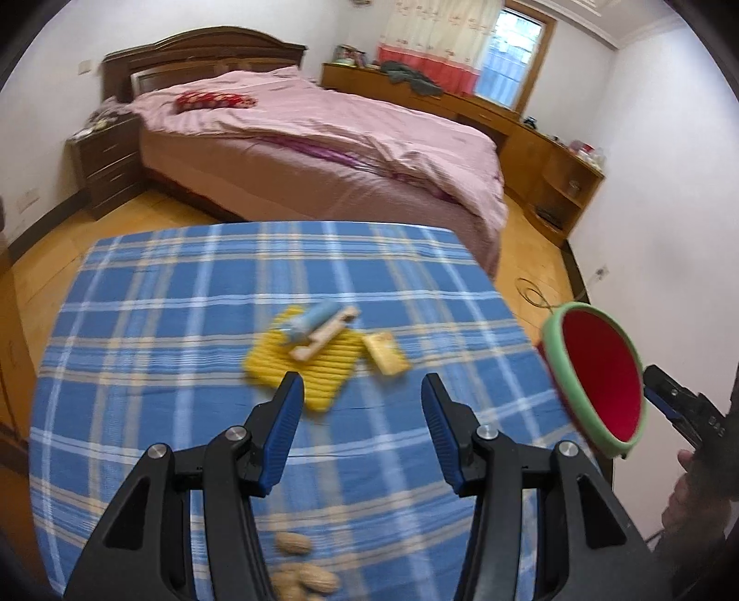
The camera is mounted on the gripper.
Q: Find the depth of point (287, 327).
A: ~21.2 cm
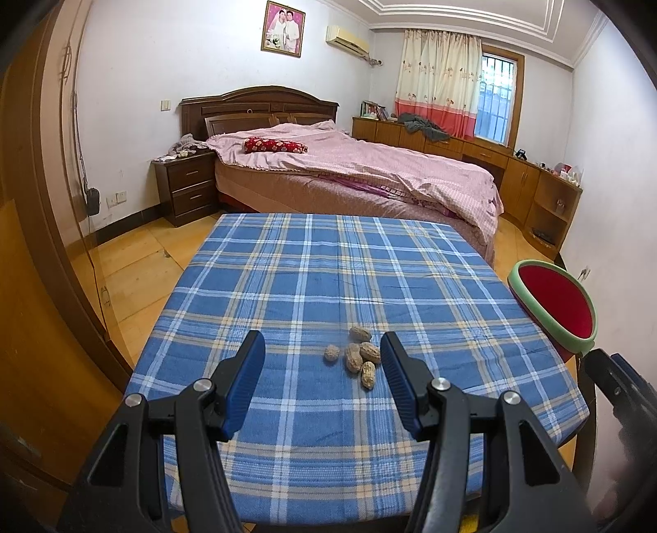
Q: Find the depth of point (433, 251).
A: ~46.4 cm
